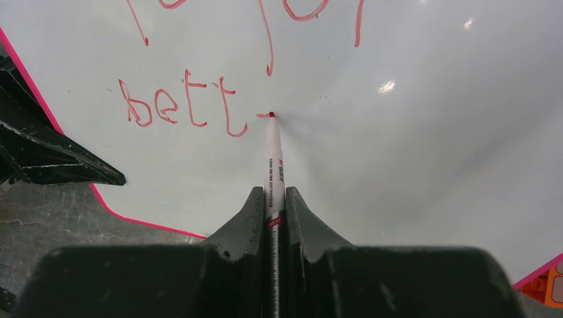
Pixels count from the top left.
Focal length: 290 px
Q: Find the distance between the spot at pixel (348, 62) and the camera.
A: approximately 151 mm
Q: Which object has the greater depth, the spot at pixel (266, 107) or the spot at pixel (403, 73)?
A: the spot at pixel (266, 107)
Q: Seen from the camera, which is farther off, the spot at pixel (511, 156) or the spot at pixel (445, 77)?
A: the spot at pixel (511, 156)
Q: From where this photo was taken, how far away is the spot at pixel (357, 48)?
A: approximately 145 mm
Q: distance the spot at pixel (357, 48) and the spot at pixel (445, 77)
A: approximately 47 mm
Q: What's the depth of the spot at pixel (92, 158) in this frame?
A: approximately 251 mm
